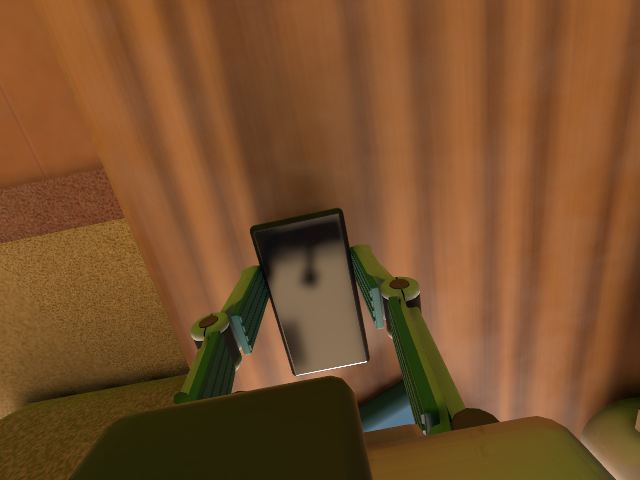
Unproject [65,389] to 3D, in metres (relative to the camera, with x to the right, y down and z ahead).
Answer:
(-0.751, 0.441, 0.814)

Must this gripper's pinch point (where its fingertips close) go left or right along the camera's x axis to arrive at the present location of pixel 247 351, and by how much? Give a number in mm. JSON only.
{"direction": "left", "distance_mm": 29}

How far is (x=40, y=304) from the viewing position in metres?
0.728

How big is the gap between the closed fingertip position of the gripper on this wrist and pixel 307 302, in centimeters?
2.2

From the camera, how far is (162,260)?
0.726ft

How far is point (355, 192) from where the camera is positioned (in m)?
0.209

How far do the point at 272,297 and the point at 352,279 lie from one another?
5.5cm

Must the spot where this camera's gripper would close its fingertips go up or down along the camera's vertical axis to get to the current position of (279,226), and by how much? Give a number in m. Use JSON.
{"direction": "up", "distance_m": 0.036}

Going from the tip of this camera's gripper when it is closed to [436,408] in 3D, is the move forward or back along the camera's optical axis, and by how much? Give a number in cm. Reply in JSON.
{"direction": "back", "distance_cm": 10.3}

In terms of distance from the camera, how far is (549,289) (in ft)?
0.788

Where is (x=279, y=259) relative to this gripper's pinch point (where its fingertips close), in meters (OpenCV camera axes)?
(-0.019, -0.015, 0.005)

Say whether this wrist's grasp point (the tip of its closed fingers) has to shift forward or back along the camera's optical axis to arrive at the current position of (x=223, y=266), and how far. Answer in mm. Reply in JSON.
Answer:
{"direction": "forward", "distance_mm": 54}

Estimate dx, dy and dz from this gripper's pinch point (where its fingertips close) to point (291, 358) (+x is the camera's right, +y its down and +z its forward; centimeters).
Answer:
(-1.4, 5.9, 2.9)

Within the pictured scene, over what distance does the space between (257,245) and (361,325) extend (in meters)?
0.091

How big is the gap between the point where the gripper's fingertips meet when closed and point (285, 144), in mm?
101

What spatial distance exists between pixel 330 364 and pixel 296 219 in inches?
4.39

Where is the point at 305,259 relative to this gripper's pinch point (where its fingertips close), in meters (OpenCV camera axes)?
(-0.002, -0.015, 0.006)

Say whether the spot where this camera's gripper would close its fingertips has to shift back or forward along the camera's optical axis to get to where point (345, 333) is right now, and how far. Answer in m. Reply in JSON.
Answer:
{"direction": "forward", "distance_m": 0.024}

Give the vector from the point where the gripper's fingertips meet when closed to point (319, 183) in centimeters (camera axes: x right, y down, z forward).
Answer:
(0.6, -6.9, 3.6)

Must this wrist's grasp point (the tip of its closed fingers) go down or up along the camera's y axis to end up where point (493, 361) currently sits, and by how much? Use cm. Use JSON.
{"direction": "down", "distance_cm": 8.8}
